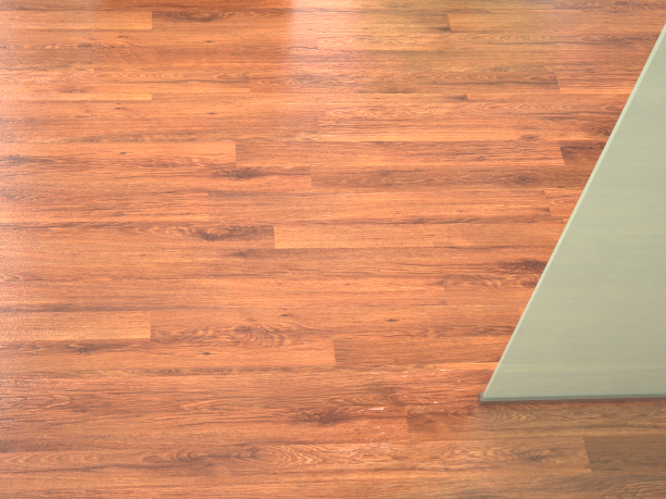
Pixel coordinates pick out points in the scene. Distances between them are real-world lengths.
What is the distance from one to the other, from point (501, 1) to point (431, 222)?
129cm

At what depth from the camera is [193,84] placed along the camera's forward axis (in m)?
3.74

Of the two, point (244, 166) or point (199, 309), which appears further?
point (244, 166)

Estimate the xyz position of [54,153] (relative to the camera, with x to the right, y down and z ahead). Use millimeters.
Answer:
(-997, -343, 3442)

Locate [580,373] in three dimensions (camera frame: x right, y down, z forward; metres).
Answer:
(0.74, 0.37, 2.90)

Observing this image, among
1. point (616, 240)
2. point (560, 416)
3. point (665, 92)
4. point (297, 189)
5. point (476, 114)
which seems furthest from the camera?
point (476, 114)

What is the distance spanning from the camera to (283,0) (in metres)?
4.10

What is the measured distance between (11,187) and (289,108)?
3.53 ft

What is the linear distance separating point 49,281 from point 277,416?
89 centimetres

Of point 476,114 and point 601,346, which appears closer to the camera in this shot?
point 601,346

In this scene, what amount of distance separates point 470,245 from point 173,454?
4.23 feet

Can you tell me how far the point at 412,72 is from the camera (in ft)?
12.8

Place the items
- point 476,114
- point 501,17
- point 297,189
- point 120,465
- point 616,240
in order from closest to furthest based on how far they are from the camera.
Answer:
1. point 616,240
2. point 120,465
3. point 297,189
4. point 476,114
5. point 501,17

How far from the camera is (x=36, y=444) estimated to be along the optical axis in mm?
2722

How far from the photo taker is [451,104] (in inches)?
150

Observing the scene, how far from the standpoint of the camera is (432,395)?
2987 millimetres

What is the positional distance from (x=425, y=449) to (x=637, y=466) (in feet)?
2.11

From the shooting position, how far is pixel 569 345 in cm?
276

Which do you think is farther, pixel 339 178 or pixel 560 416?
pixel 339 178

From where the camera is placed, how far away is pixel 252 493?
8.88ft

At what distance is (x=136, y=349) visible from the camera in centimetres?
297

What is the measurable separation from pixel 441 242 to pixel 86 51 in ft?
5.19

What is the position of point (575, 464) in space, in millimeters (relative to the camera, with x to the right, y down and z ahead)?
(728, 647, 2889)
